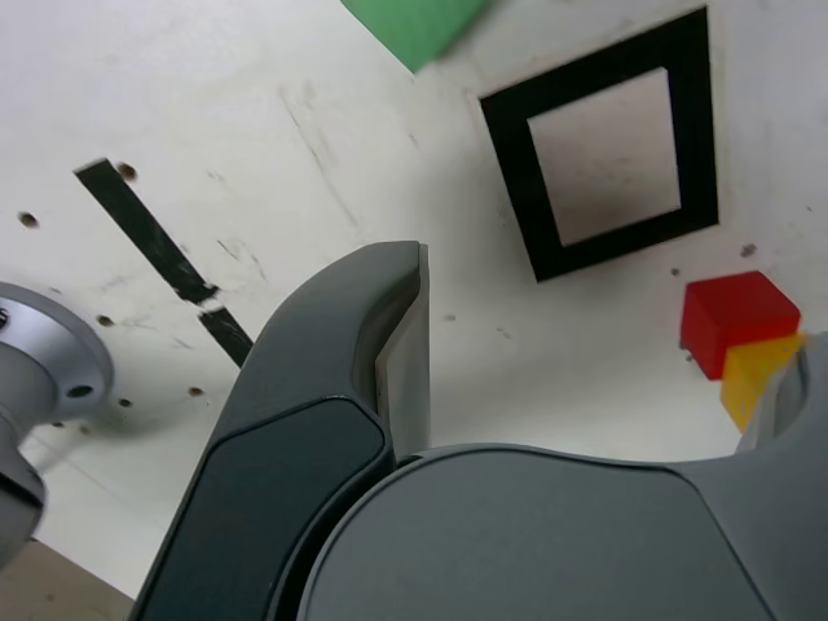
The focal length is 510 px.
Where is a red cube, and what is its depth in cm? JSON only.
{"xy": [740, 309], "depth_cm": 25.4}
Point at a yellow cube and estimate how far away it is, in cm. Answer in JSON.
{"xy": [752, 362], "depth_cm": 24.7}
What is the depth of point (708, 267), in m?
0.272
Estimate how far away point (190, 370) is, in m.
0.314
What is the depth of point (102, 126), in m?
0.225
